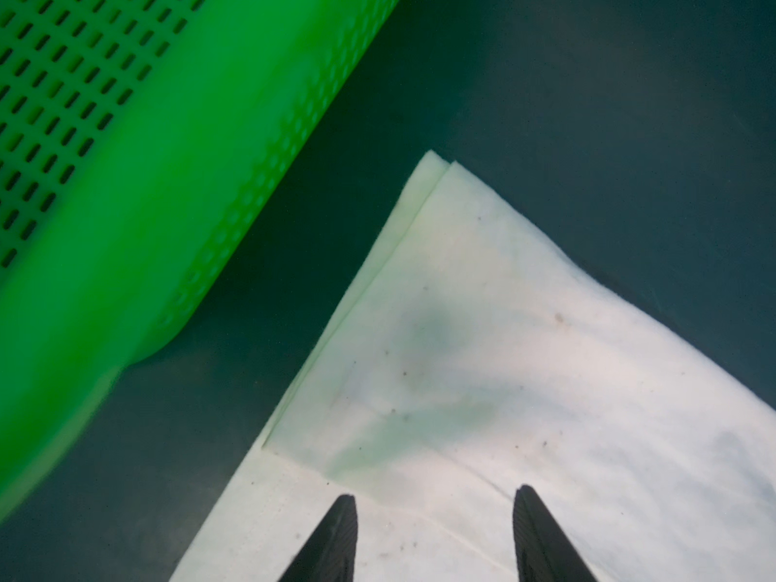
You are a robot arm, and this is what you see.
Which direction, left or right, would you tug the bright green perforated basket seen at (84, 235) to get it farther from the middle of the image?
left
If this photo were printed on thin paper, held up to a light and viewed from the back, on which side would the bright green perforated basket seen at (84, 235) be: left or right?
right
